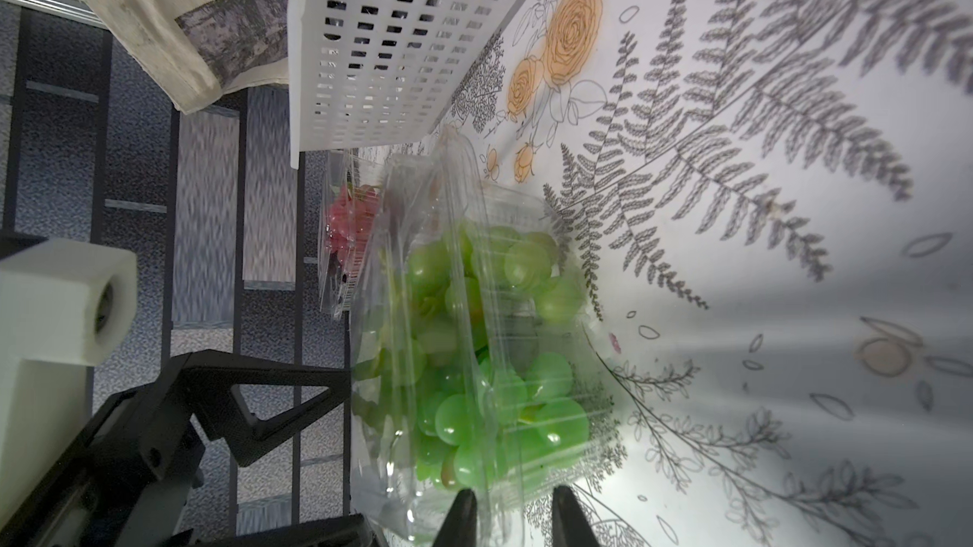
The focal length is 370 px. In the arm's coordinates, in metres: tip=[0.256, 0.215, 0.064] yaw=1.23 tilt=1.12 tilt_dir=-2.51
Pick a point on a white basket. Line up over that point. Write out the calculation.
White basket: at (390, 34)
Spot straight below the gripper: (655, 467)
Offset right in the image ≈ -0.104 m
Offset up in the image ≈ 0.186 m
Image right, in the arm's axes = (cos(yaw), sin(yaw)) = (cos(1.23), sin(1.23)) = (0.334, 0.942)
Image up, in the arm's axes = (-sin(yaw), cos(yaw)) = (-0.942, 0.334)
Move = offset right × image right + offset up × image up = -0.104 × (0.334, 0.942) + 0.186 × (-0.942, 0.334) = (-0.210, -0.036) m
Goal = tip + move = (0.256, 0.215) + (-0.210, -0.036) = (0.046, 0.179) m
Distance to move = √((-0.210)² + (-0.036)²) = 0.213 m
Already lined up (within 0.02 m)? 0.213 ≥ 0.02, so no
